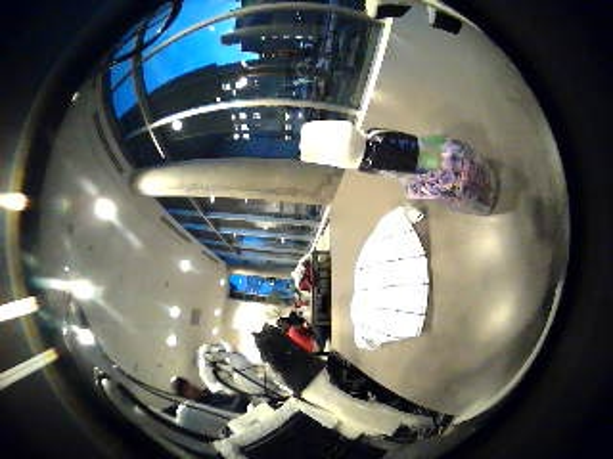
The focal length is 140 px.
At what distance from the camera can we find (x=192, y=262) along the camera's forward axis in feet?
13.35

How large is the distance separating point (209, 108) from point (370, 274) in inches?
90.11

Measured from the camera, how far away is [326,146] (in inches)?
4.24

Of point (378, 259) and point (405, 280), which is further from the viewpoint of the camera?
point (378, 259)

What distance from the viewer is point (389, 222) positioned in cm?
30.1

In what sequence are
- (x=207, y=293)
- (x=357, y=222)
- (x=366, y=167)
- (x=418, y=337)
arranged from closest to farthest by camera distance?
(x=366, y=167), (x=418, y=337), (x=357, y=222), (x=207, y=293)

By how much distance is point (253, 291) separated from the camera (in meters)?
6.23

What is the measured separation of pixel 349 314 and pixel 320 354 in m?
1.20

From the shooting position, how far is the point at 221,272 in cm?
590.2

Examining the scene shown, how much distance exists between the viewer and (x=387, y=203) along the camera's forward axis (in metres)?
0.40

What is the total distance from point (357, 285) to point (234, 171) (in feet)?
6.32

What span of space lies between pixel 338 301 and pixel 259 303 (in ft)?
21.34

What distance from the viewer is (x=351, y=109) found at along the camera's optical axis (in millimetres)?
1443

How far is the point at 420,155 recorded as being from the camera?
0.315 feet

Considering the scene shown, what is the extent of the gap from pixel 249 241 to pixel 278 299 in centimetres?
305.5

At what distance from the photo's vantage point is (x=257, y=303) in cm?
597.4

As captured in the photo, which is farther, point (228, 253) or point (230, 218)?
point (228, 253)

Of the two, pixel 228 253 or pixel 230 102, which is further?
pixel 228 253

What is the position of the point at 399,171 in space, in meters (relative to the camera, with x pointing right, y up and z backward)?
(0.084, 0.050, -0.111)

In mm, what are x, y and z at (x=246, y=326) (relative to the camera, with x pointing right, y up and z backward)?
(-2583, -4313, -5201)

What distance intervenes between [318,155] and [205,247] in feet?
20.25

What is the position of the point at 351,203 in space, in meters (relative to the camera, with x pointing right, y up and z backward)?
(0.228, 0.114, -0.705)

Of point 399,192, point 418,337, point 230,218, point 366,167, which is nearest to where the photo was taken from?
point 366,167
